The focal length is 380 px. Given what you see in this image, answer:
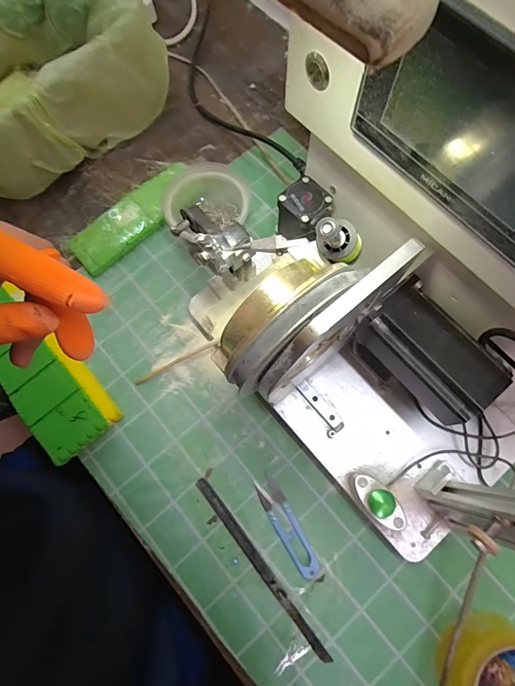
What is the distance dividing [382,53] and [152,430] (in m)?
0.39

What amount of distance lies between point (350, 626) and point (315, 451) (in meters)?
0.16

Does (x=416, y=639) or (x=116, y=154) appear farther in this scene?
(x=116, y=154)

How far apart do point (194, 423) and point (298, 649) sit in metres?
0.23

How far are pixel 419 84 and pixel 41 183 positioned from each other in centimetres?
49.4

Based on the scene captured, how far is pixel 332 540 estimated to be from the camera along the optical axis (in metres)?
0.38

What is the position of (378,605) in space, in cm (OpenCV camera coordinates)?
(11.5, 25.1, 36.5)

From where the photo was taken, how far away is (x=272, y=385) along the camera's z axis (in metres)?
0.26

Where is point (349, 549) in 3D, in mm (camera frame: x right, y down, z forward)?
(92, 207, 383)

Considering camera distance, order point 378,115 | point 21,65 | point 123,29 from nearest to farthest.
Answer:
point 378,115, point 123,29, point 21,65

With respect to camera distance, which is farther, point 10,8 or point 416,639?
point 10,8

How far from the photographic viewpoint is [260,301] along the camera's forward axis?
0.25 meters

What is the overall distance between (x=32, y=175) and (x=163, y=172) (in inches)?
6.47

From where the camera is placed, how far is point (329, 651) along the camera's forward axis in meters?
0.35

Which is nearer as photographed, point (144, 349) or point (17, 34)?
point (144, 349)

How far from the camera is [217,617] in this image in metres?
0.37

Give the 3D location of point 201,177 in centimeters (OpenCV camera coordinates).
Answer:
(-6.9, -20.2, 46.7)

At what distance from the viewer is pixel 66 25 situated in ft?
1.68

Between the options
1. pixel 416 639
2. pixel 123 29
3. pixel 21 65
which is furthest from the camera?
pixel 21 65

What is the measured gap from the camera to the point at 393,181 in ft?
0.86

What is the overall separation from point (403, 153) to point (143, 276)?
0.34 metres

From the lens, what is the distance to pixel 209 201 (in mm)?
510

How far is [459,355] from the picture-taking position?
12.03 inches
